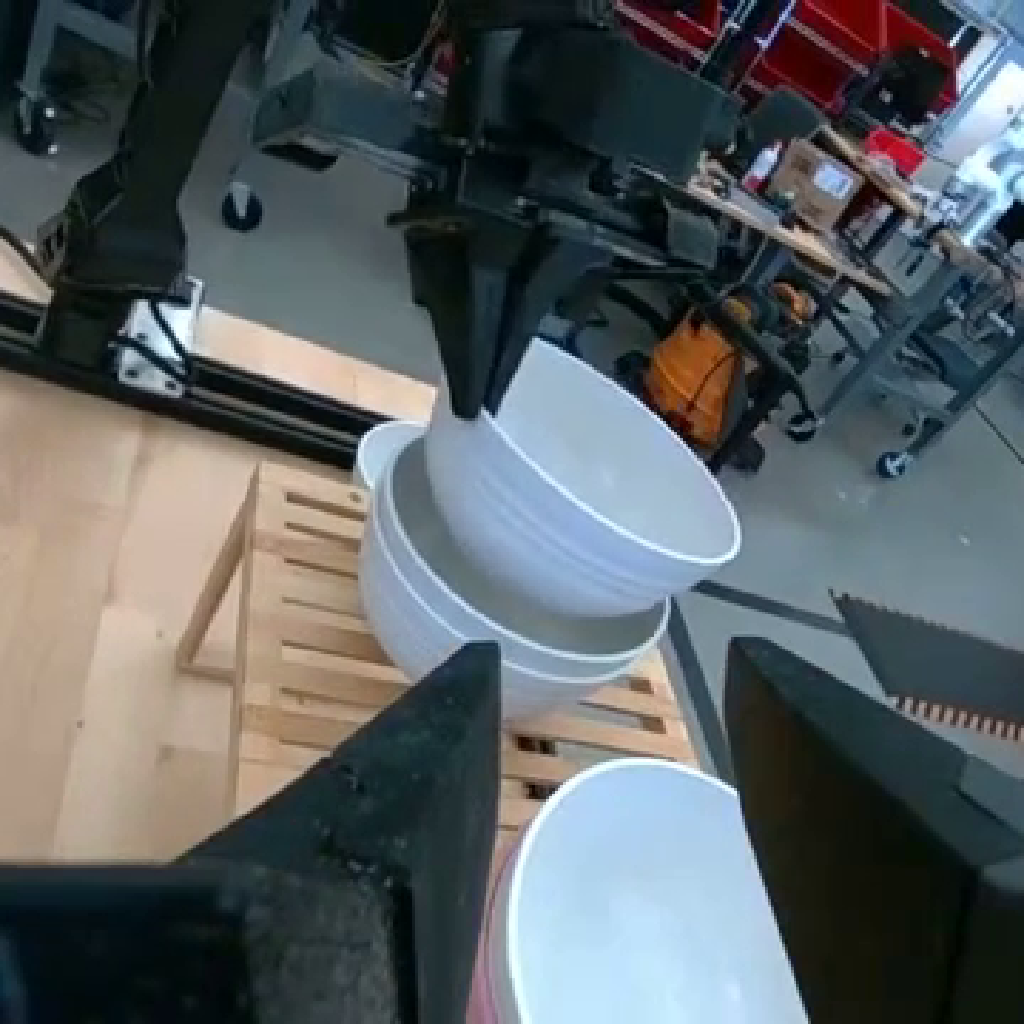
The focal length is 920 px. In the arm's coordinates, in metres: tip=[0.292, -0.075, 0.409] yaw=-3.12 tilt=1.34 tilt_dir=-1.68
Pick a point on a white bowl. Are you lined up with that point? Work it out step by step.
White bowl: pixel (635, 937)
Where the gripper would land, going straight down: below the image
Gap right in the image ≈ 0.144 m
Gap up in the image ≈ 0.109 m
Image right, in the arm's axes = (cos(yaw), sin(yaw)) = (cos(-3.12), sin(-3.12)) = (-1.000, -0.022)
Image up, in the arm's axes = (-sin(yaw), cos(yaw)) = (0.022, -1.000)
Move = gap right × image right + gap up × image up = 0.144 × (-1.000, -0.022) + 0.109 × (0.022, -1.000) = (-0.142, -0.112) m
Goal = tip + move = (0.292, -0.075) + (-0.142, -0.112) = (0.150, -0.187) m
Distance to move = √((-0.142)² + (-0.112)²) = 0.181 m
Lined up (within 0.02 m)? 0.181 ≥ 0.02, so no
